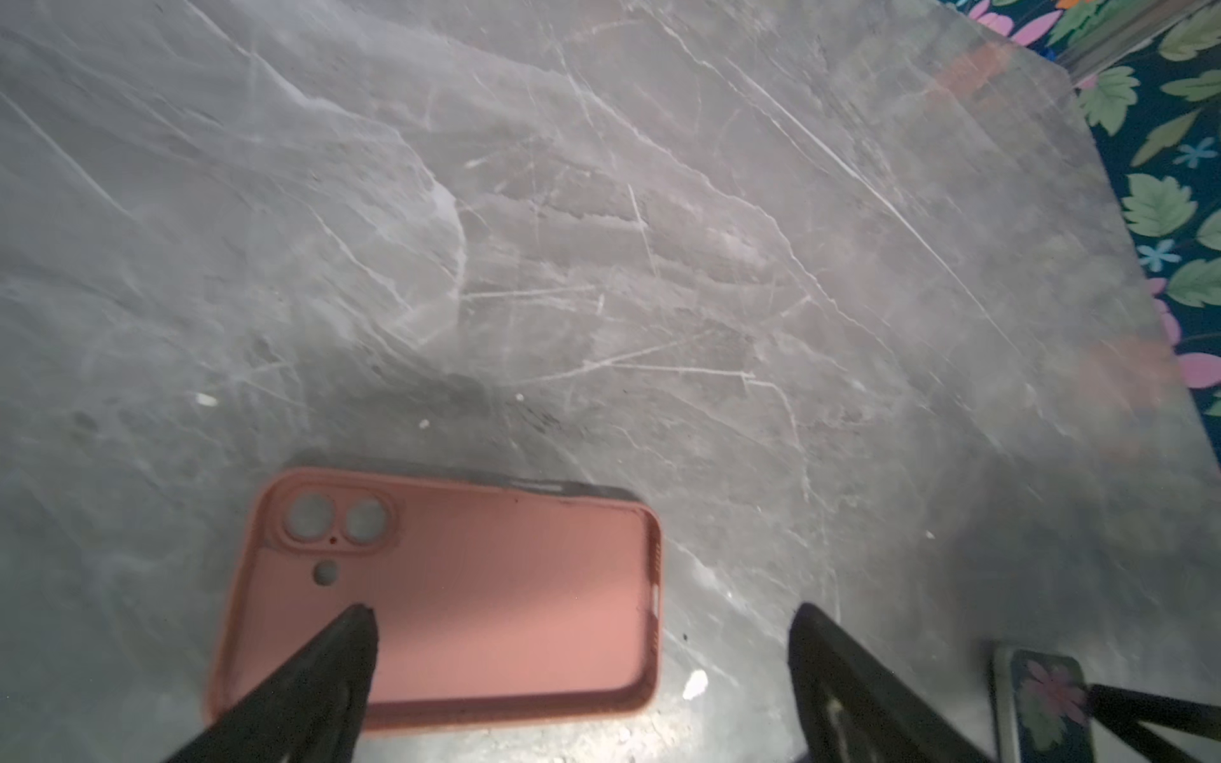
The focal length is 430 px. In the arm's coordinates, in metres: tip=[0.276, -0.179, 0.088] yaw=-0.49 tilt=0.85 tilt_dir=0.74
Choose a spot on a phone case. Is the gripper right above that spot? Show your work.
Phone case: at (510, 584)
Spot straight below the gripper: (509, 592)
Offset right in the picture ~ 0.001 m
Offset up in the picture ~ 0.003 m
Picture right, in the arm's axes = (cos(yaw), sin(yaw)) = (cos(-0.49), sin(-0.49)) = (0.882, -0.471)
Picture up, in the arm's axes = (-sin(yaw), cos(yaw)) = (0.471, 0.882)
Move = offset right * picture right + offset up * picture up = 0.001 * (0.882, -0.471) + 0.003 * (0.471, 0.882) = (0.002, 0.002) m
Goal = tip + move = (0.276, -0.179) + (0.002, 0.002) = (0.278, -0.177) m
Distance to move = sqrt(0.002**2 + 0.002**2) = 0.003 m
Lined up (within 0.02 m)? 0.003 < 0.02, so yes
